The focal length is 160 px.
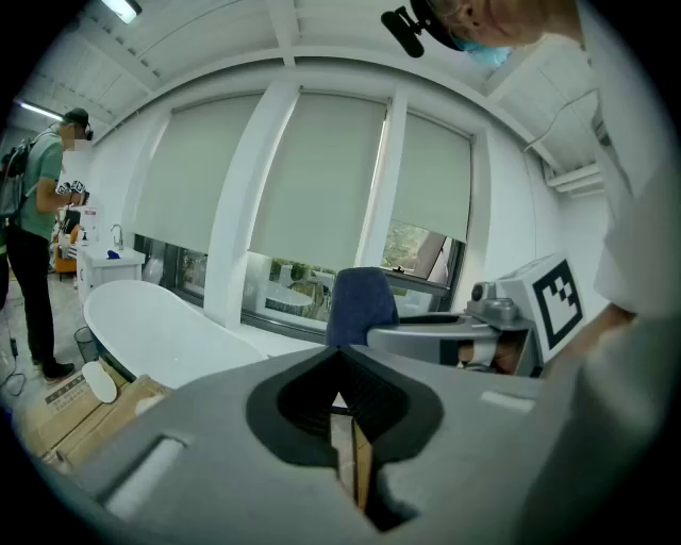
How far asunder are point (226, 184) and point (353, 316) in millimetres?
1248

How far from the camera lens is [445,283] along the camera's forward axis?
1.298 m

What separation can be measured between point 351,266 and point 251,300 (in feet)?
3.387

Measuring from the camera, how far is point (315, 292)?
1446 mm

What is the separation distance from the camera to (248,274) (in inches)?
54.75

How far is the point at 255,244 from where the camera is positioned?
1071 mm

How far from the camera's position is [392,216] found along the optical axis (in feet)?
3.616

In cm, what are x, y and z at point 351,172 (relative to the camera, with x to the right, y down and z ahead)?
(7.5, -70.7, 106.1)

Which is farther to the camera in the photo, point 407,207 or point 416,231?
point 416,231

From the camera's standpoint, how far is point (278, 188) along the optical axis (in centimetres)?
105.2

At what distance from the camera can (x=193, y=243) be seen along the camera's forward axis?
3.418ft

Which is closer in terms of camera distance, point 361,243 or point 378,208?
point 378,208

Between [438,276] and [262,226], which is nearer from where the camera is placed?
[262,226]

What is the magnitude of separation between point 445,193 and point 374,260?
2.988ft

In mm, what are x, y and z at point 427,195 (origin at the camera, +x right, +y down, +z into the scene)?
(675, -591, 1110)

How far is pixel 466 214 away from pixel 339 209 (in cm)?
109.5

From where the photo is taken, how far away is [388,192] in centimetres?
90.0

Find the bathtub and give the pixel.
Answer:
(160, 325)
